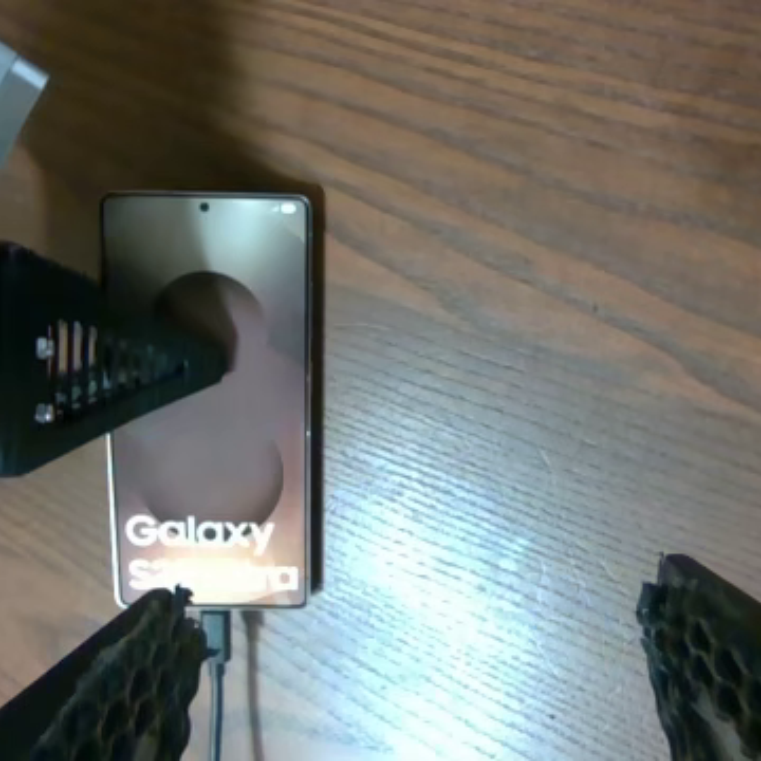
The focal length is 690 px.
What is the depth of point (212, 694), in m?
0.307
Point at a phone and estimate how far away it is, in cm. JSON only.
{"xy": [206, 252], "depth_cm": 25.2}
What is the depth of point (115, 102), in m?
0.277
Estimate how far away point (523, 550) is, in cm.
24.6
